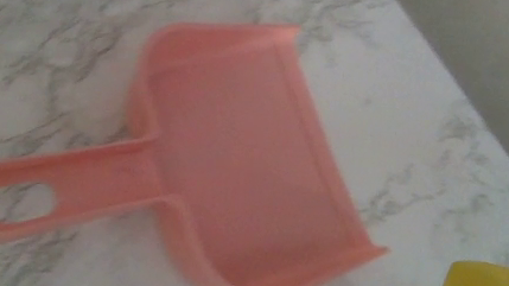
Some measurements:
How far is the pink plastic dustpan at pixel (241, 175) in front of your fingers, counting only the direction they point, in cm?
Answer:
Close to 13.5 centimetres.
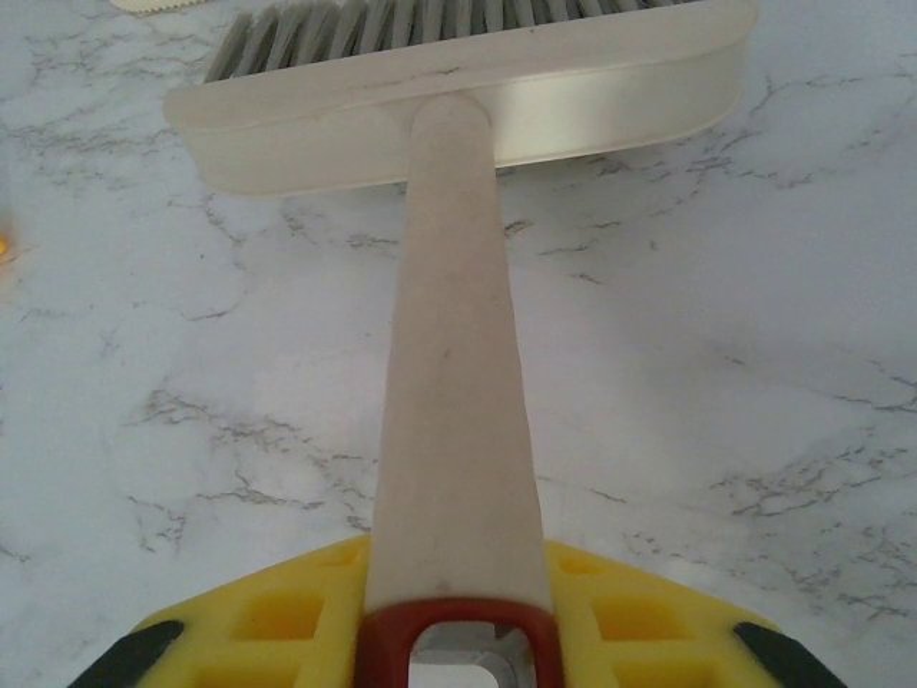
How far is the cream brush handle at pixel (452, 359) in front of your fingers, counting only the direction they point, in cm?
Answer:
Close to 1.0 centimetres.
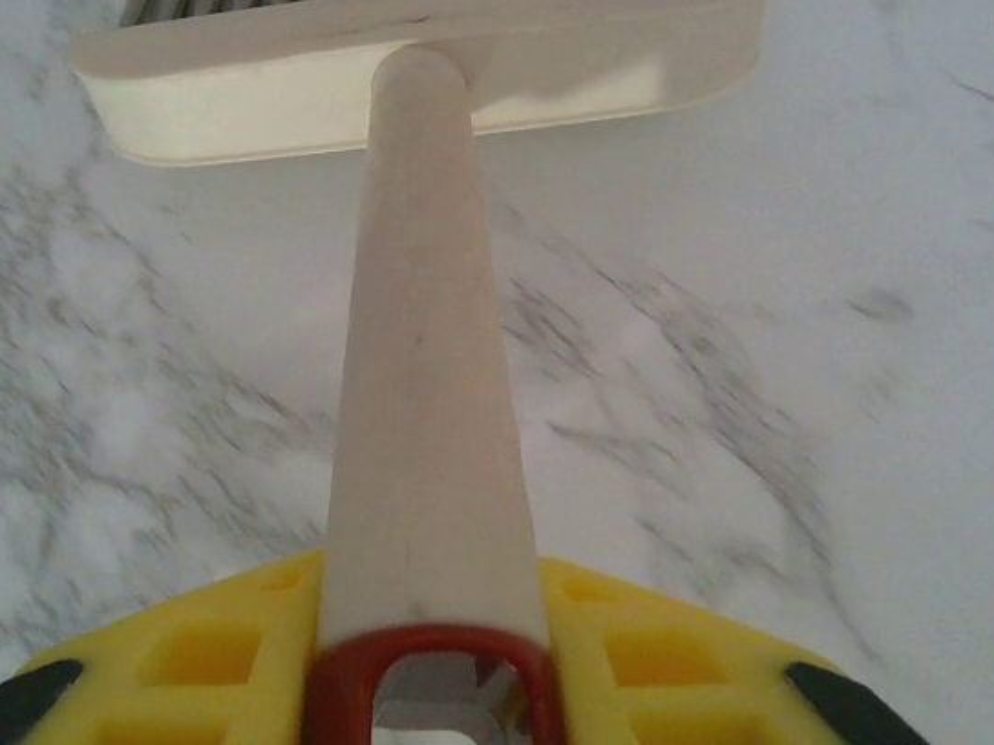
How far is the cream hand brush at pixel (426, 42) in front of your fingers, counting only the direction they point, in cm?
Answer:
Close to 8.6 centimetres.
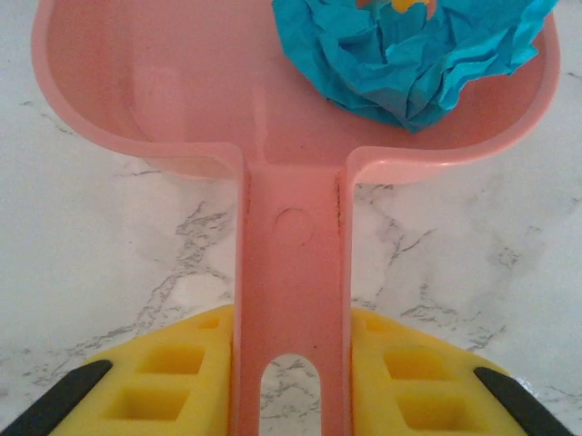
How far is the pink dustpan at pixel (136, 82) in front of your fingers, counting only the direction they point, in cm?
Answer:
Close to 5.9 centimetres.
